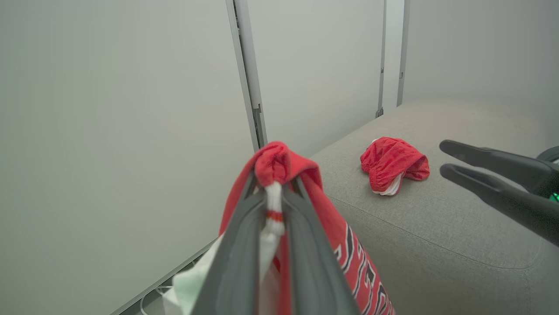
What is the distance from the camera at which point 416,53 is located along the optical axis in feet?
4.140

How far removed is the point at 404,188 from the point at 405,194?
0.019 metres

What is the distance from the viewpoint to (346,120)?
4.127 ft

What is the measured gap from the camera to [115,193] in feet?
1.736

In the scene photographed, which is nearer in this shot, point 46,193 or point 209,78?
point 46,193

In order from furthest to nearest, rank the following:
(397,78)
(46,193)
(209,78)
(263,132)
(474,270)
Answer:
(397,78)
(263,132)
(209,78)
(46,193)
(474,270)

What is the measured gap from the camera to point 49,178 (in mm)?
433

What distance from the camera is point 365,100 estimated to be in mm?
1379

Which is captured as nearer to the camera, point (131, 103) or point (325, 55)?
point (131, 103)

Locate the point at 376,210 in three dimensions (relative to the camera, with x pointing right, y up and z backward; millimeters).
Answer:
(201, -123, -438)

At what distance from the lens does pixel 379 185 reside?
434 mm

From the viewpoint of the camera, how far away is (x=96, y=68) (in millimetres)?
452

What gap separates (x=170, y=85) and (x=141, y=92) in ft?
0.236

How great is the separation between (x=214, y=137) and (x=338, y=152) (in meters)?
0.396

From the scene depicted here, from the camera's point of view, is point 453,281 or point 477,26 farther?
point 477,26

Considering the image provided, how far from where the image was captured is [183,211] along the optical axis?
26.34 inches

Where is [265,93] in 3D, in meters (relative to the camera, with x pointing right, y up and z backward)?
(-0.052, 0.213, -0.797)

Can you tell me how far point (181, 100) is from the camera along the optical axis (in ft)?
1.951

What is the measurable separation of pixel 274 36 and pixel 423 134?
60.4cm

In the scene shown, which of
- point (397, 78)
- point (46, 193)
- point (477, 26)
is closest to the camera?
point (46, 193)

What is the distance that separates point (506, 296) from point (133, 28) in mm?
860

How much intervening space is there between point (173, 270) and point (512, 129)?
1.183 metres

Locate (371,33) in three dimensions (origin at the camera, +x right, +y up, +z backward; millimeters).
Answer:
(541, 681, -1234)
